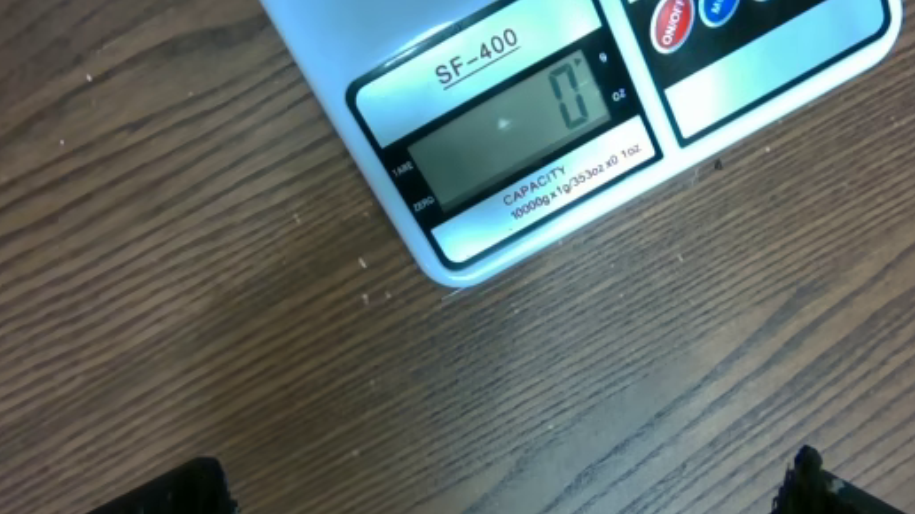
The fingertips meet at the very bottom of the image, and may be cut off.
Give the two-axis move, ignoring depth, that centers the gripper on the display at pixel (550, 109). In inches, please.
0.4 inches to the right and 1.9 inches up.
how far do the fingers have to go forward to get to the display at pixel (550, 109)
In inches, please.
3.3 inches.
